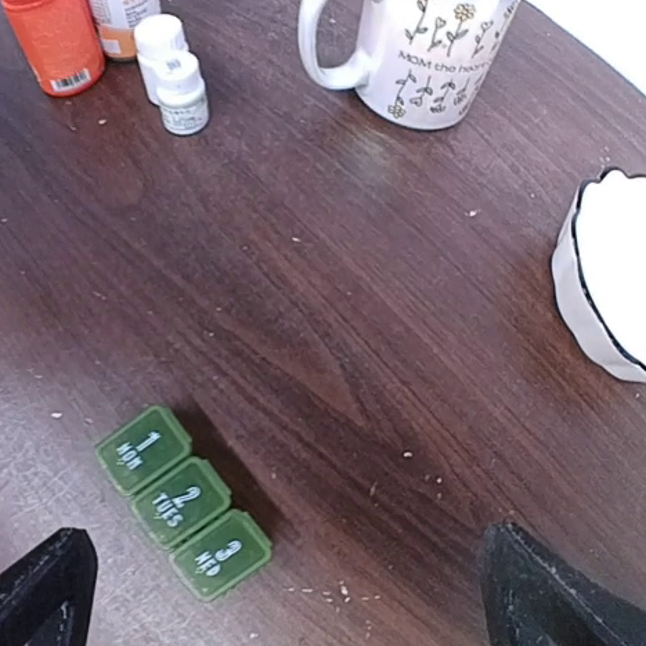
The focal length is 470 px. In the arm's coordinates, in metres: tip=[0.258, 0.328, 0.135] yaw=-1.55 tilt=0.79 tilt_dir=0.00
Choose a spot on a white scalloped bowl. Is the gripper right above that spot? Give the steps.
White scalloped bowl: at (631, 264)
Where the gripper would land: (281, 521)
Gap right in the picture ≈ 0.235 m
Gap up in the picture ≈ 0.135 m
Picture right, in the arm's axes = (cos(yaw), sin(yaw)) = (cos(-1.55), sin(-1.55)) = (0.021, -1.000)
Picture up, in the arm's axes = (-sin(yaw), cos(yaw)) = (1.000, 0.021)
Move = gap right × picture right + gap up × picture up = 0.235 × (0.021, -1.000) + 0.135 × (1.000, 0.021) = (0.140, -0.232) m
New position = tip + move = (0.258, 0.328) + (0.140, -0.232) = (0.398, 0.096) m
Length of the move = √(0.140² + (-0.232)²) = 0.271 m
Lined up (within 0.02 m)? 0.271 ≥ 0.02, so no
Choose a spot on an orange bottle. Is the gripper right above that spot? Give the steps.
Orange bottle: at (47, 13)
Where the gripper would land: (281, 521)
Gap right in the picture ≈ -0.143 m
Gap up in the picture ≈ 0.274 m
Picture right, in the arm's axes = (cos(yaw), sin(yaw)) = (cos(-1.55), sin(-1.55)) = (0.021, -1.000)
Picture up, in the arm's axes = (-sin(yaw), cos(yaw)) = (1.000, 0.021)
Move = gap right × picture right + gap up × picture up = -0.143 × (0.021, -1.000) + 0.274 × (1.000, 0.021) = (0.271, 0.149) m
New position = tip + move = (0.258, 0.328) + (0.271, 0.149) = (0.529, 0.477) m
Length of the move = √(0.271² + 0.149²) = 0.309 m
Lined up (within 0.02 m)? 0.309 ≥ 0.02, so no
